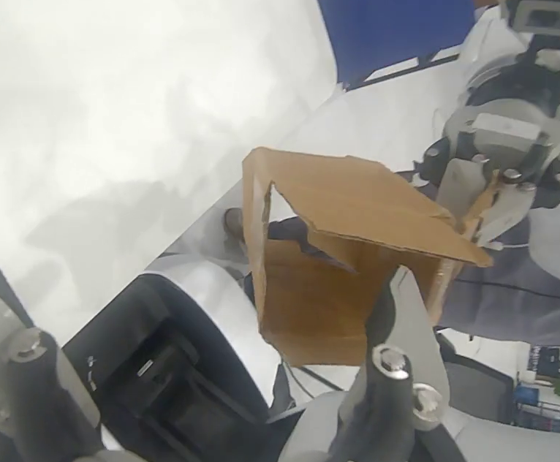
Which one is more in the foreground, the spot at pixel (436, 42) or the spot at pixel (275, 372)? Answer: the spot at pixel (436, 42)
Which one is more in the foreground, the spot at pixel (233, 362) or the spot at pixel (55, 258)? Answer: the spot at pixel (55, 258)
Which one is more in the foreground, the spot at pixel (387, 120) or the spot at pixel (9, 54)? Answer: the spot at pixel (9, 54)
